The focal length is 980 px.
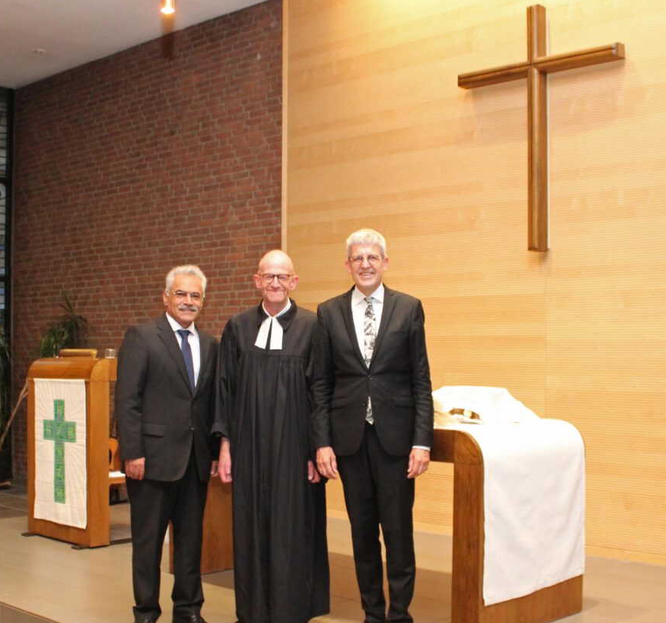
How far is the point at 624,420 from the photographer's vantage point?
550 cm

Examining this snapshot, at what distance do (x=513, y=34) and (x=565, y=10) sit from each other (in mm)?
362

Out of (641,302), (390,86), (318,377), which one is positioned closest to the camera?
(318,377)

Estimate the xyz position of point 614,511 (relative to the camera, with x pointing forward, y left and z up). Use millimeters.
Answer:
(5521, -1589, -1127)

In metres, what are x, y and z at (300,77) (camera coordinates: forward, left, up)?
(7.34, 0.24, 1.73)

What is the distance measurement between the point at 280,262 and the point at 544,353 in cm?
245

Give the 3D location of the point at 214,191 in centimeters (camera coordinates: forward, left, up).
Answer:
(810, 97, 98)

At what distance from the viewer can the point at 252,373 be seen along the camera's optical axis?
13.1ft

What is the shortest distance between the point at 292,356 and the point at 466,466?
823 millimetres

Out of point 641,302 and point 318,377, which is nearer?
point 318,377

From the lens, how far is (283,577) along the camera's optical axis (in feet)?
12.6

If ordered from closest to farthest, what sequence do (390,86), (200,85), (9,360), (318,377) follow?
1. (318,377)
2. (390,86)
3. (200,85)
4. (9,360)

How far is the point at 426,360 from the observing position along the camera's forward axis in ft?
12.6

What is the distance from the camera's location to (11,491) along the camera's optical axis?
8.72 meters

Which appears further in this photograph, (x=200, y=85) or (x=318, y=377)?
(x=200, y=85)

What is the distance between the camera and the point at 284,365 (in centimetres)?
399

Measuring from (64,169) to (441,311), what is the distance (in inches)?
192

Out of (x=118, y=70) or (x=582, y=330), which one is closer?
(x=582, y=330)

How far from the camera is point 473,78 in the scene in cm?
606

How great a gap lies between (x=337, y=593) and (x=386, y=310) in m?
1.63

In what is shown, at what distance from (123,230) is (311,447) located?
550cm

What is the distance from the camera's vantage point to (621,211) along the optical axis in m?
5.54

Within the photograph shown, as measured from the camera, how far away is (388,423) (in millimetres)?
3747
